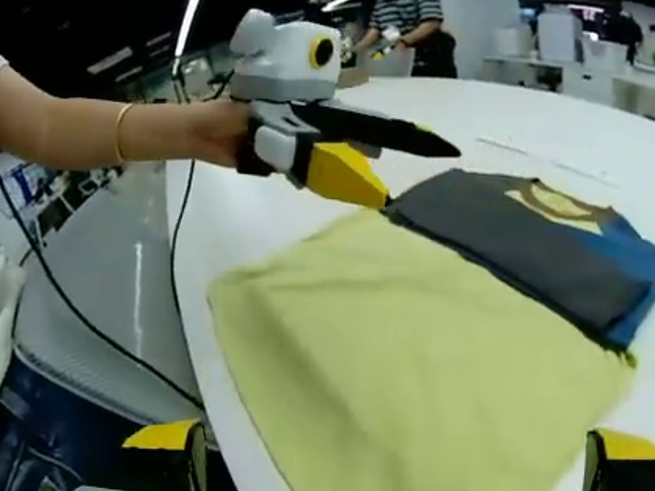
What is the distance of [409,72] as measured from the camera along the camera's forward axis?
1.475 metres

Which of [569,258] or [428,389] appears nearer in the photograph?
[428,389]

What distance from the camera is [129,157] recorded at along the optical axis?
27.4 centimetres

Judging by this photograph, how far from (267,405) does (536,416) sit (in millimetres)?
195

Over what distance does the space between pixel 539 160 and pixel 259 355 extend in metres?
0.479

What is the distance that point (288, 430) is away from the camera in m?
0.212

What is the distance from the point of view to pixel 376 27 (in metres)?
1.528

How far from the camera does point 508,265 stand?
26.9 centimetres

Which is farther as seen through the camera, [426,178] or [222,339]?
[426,178]

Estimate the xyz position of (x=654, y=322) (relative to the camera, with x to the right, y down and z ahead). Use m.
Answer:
(0.261, 0.058, 0.166)

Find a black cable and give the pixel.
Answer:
(173, 265)

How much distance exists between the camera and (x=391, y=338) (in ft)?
0.824

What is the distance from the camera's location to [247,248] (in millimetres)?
432

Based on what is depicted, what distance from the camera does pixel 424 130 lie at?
0.250 metres

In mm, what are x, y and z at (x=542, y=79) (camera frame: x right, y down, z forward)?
(1714, -1471, 2115)

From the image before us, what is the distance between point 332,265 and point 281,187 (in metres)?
0.265

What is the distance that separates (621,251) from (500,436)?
229 millimetres

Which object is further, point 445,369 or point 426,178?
point 426,178
